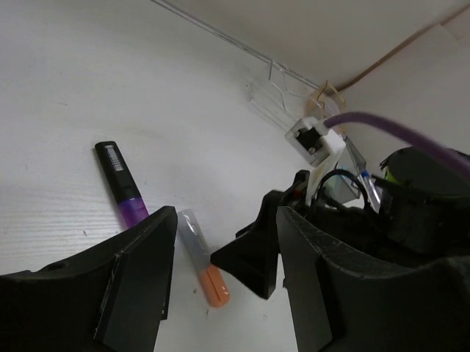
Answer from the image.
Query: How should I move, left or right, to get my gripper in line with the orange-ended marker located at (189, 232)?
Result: left
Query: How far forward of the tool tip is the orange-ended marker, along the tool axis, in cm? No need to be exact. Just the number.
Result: 8
